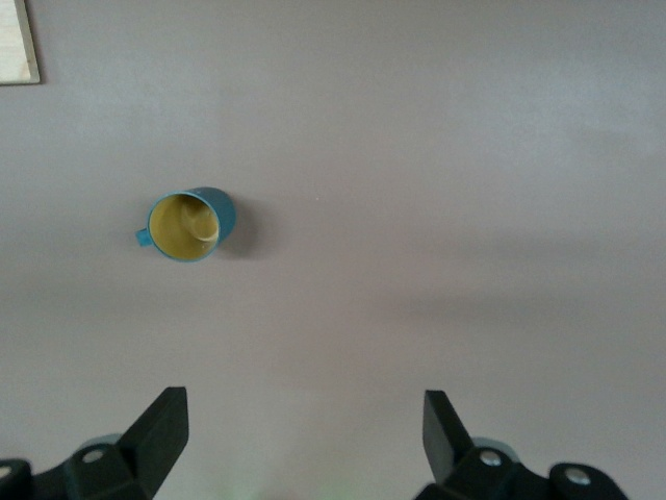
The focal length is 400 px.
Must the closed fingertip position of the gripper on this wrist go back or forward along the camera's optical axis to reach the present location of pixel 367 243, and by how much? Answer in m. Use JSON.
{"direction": "forward", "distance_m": 0.392}

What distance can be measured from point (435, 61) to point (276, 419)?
558 millimetres

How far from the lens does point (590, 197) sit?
54.2 centimetres

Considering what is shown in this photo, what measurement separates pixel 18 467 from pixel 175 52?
0.499m

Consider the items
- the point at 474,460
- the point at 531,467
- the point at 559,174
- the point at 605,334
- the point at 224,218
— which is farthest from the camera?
the point at 531,467

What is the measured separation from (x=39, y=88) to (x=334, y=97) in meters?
0.371

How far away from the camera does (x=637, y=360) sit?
60.6 cm

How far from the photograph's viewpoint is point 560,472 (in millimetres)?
97

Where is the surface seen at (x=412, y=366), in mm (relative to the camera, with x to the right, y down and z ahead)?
(116, 172, 605)

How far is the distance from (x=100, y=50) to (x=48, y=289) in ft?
1.094

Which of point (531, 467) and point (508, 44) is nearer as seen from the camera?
point (508, 44)

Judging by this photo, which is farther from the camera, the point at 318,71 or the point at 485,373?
the point at 485,373

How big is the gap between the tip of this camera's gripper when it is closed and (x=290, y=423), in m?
0.514

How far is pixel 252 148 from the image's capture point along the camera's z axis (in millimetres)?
522

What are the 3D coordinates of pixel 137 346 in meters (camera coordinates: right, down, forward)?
(-0.293, 0.140, 0.593)

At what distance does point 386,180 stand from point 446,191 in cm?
8.2

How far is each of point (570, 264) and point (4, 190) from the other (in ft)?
2.565

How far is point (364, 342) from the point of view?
1.949 feet

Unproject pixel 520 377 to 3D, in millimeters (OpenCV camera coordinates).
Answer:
(283, 192, 611)

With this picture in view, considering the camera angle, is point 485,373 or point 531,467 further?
point 531,467

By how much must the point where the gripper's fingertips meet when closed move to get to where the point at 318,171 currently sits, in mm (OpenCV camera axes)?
(-11, -165, 367)

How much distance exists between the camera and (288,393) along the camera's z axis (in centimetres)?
61.5

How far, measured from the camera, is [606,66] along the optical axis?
50.0cm

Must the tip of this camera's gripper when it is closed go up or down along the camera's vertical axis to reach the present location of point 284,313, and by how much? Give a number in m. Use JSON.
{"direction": "down", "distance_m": 0.029}

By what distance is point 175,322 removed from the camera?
584 millimetres

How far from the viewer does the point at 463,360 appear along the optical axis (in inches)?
23.75

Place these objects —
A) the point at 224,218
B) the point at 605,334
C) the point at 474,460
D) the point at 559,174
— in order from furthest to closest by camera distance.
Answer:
1. the point at 605,334
2. the point at 559,174
3. the point at 224,218
4. the point at 474,460
